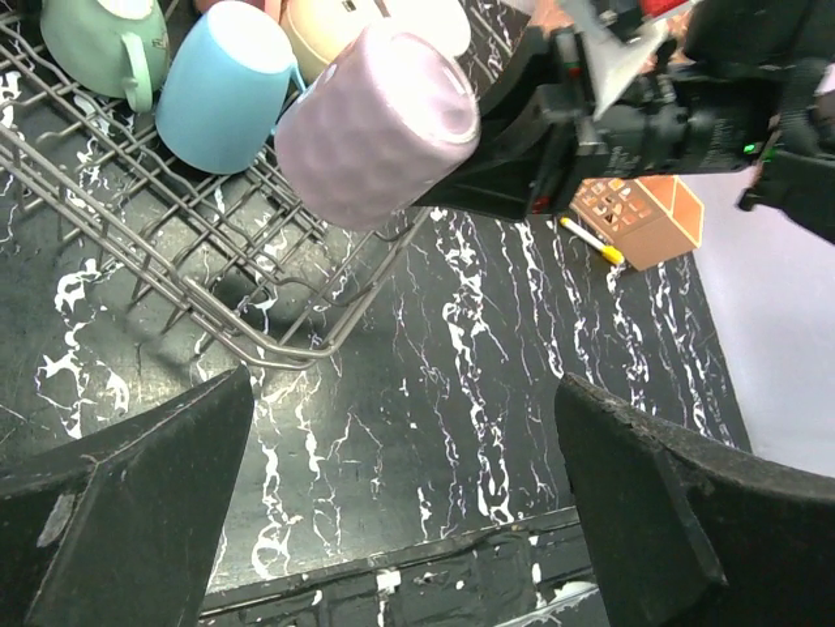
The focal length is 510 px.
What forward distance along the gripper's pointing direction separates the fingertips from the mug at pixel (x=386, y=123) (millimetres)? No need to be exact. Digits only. 147
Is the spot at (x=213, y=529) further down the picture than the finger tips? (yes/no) Yes
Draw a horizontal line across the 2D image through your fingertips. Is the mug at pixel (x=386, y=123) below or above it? Above
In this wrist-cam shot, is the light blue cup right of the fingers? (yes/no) No
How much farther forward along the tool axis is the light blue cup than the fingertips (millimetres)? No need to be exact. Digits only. 255
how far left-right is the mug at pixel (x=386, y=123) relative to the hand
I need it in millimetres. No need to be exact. left 10
